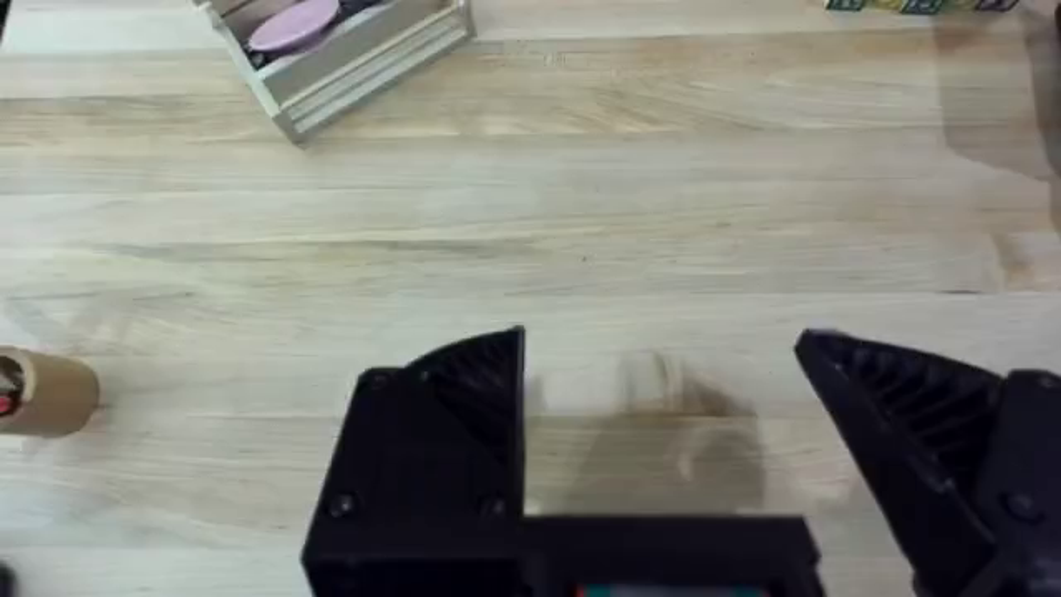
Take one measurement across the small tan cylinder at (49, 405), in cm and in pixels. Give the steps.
Actual size ~ 5.8 cm
Opposite edges: (49, 355), (49, 435)
Apparent size = 435 - 355 = 80 px
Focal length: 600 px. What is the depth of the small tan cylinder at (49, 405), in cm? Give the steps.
Depth = focal length * actual size / apparent size = 600 * 5.8 / 80 = 43.5 cm
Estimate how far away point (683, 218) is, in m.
0.473
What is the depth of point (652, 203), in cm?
47.8
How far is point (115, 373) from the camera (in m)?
0.467
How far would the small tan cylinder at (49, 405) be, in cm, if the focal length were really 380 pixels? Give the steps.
Depth = focal length * actual size / apparent size = 380 * 5.8 / 80 = 27.6 cm
